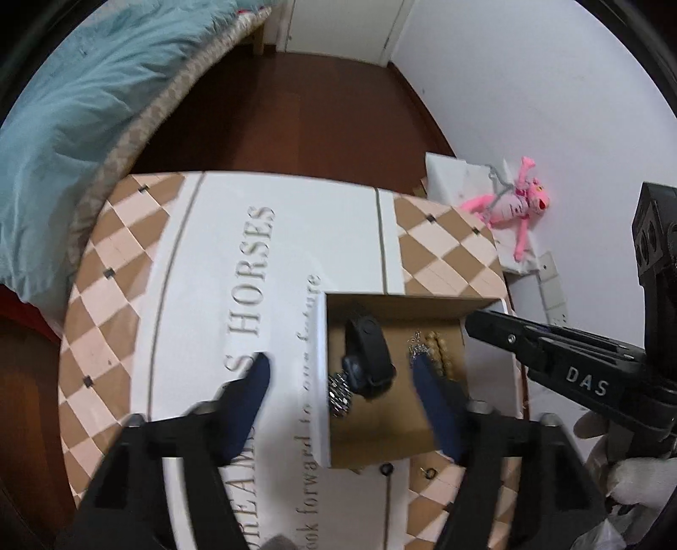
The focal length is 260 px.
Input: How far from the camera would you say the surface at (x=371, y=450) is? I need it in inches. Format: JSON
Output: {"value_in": 6.8}
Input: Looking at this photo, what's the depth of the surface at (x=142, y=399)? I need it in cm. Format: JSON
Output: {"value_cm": 17.0}
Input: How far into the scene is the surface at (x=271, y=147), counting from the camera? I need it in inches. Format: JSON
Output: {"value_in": 35.6}
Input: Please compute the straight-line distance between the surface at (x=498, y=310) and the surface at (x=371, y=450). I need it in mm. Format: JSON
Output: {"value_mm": 171}
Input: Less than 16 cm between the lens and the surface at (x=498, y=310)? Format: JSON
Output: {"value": false}
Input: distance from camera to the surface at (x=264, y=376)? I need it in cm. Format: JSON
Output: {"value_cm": 10.5}
